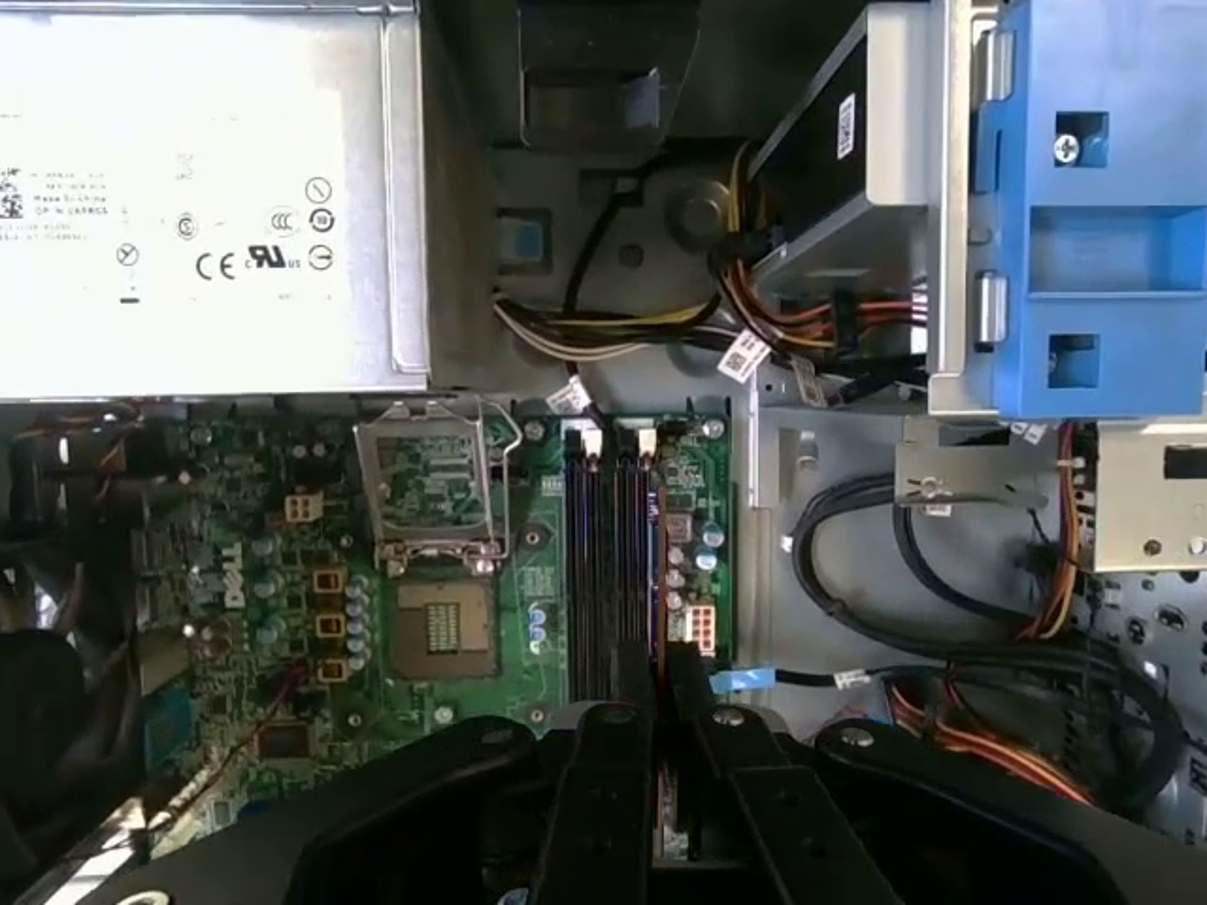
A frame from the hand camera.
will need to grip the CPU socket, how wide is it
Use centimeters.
around 4.3 cm
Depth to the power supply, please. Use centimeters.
around 15.0 cm
